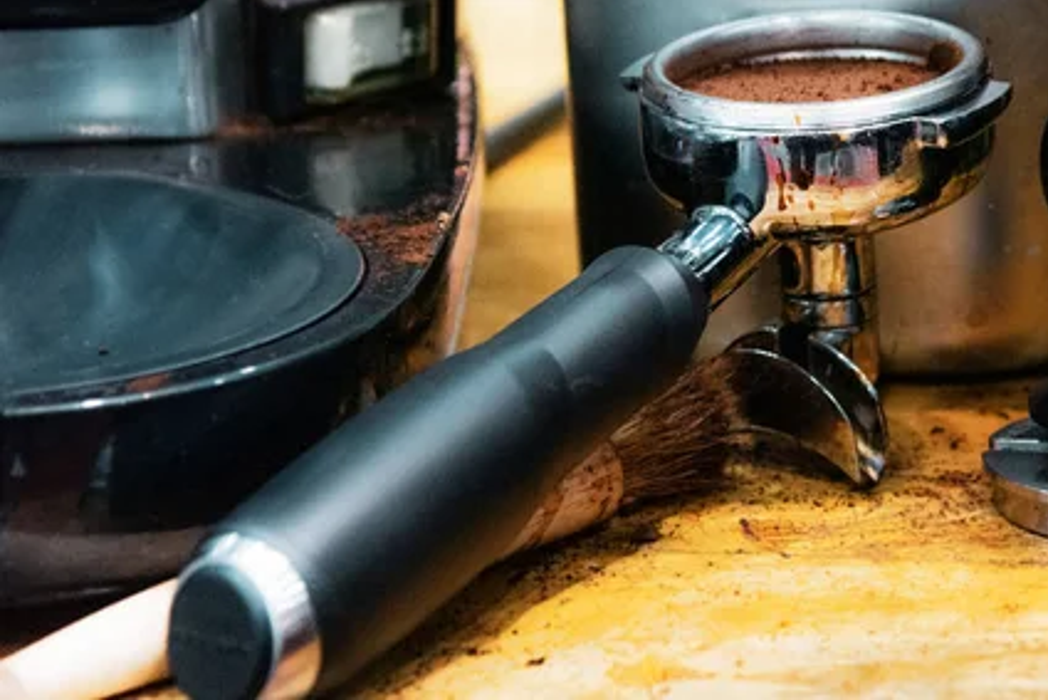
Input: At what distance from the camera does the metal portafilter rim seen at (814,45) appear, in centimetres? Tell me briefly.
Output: The metal portafilter rim seen at (814,45) lies at roughly 70.1 centimetres from the camera.
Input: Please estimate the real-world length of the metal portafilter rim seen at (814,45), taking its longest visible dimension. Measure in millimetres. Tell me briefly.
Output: Along its longest axis, the metal portafilter rim seen at (814,45) measures 72 millimetres.
